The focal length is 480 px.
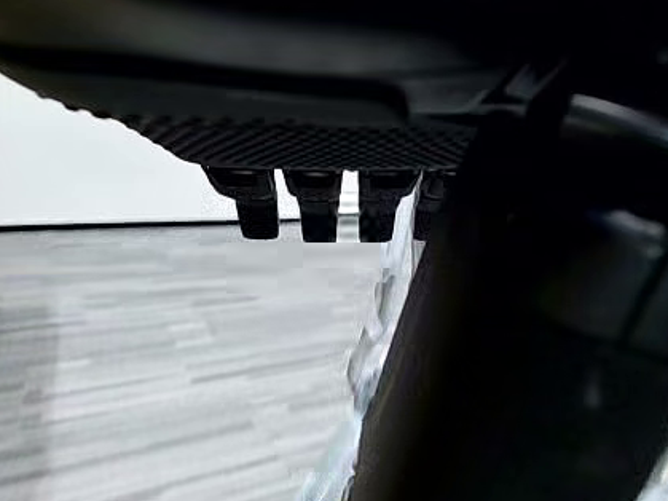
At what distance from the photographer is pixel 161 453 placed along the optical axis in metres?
1.015

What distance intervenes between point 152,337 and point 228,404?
0.436 metres

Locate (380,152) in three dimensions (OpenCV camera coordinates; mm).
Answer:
(7, -15, 76)

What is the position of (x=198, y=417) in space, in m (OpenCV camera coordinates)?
(-0.321, 0.397, 1.133)

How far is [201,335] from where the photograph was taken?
59.55 inches

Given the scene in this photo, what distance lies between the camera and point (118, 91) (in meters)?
0.063

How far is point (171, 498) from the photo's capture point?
904 mm

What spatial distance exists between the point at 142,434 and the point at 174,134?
1.144m

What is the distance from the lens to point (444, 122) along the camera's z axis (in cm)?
6.2

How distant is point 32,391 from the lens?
3.902 feet

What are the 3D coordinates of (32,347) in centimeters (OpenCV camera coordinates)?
(-85.2, 27.6, 138.6)

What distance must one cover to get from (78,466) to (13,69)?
1.118 meters

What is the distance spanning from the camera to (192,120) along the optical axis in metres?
0.072

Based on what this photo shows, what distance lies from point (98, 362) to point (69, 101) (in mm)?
1446

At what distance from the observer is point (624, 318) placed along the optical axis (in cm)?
5.0

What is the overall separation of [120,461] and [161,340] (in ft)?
1.702

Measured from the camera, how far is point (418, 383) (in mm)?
63

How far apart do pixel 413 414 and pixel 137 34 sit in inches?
2.17
